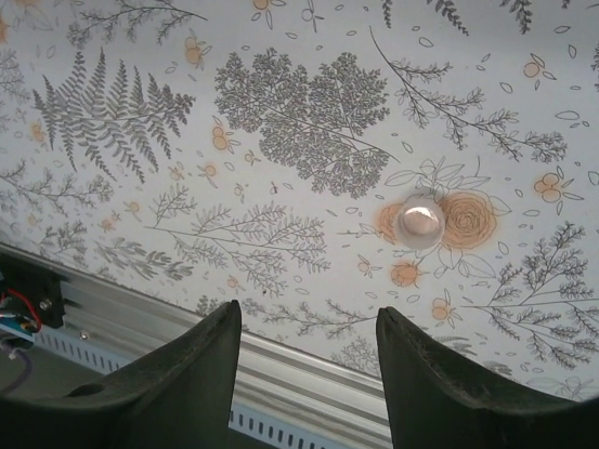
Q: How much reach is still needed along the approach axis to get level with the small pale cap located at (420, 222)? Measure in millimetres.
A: approx. 119 millimetres
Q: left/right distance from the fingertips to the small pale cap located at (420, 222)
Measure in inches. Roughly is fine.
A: right by 3 inches
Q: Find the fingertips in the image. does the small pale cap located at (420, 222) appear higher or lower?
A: higher
